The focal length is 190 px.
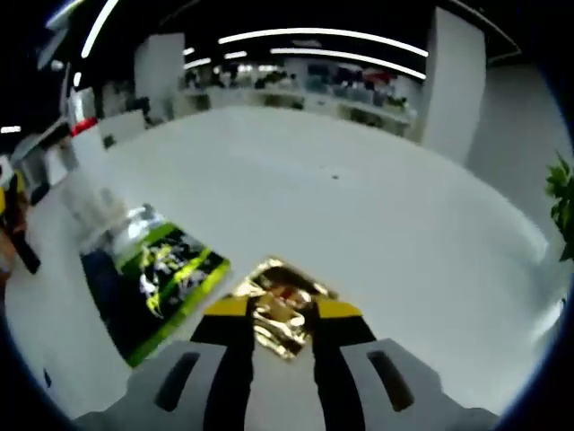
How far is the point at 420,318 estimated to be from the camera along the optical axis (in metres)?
0.110

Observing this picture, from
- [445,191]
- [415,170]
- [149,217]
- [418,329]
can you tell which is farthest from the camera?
[415,170]

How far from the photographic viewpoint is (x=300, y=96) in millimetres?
2097

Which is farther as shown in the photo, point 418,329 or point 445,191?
point 445,191

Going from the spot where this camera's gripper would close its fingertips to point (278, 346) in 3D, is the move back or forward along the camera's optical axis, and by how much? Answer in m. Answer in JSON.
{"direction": "back", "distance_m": 0.028}

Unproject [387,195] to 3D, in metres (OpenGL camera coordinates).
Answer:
(0.153, 0.029, -0.252)

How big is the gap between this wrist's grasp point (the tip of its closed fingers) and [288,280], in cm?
1.5

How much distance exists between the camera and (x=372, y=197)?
24.2cm

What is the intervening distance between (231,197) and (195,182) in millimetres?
70

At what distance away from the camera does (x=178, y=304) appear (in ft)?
0.363

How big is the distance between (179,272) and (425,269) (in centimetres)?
22.8

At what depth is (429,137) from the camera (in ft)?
5.524

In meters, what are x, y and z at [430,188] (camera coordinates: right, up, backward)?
(0.289, 0.054, -0.296)

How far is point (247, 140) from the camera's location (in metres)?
0.387

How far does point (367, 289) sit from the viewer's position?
13.5 cm

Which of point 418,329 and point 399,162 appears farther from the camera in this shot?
point 399,162

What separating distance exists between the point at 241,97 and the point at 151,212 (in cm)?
278.6

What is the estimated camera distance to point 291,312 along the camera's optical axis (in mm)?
119

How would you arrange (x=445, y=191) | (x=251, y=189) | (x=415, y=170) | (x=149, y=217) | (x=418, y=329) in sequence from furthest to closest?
1. (x=415, y=170)
2. (x=445, y=191)
3. (x=251, y=189)
4. (x=149, y=217)
5. (x=418, y=329)

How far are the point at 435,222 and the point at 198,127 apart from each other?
0.614 meters

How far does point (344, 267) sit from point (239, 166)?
21.4 cm

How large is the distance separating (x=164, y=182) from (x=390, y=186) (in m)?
0.352

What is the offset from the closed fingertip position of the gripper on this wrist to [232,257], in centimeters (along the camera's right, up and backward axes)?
(-5.4, 2.0, -2.5)

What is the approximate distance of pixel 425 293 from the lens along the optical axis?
128mm

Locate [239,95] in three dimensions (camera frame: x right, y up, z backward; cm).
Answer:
(-64.9, 173.9, -233.6)

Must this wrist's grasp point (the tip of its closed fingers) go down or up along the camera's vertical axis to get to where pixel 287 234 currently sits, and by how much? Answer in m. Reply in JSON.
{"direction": "up", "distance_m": 0.037}

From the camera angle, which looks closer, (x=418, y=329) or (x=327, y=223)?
(x=418, y=329)
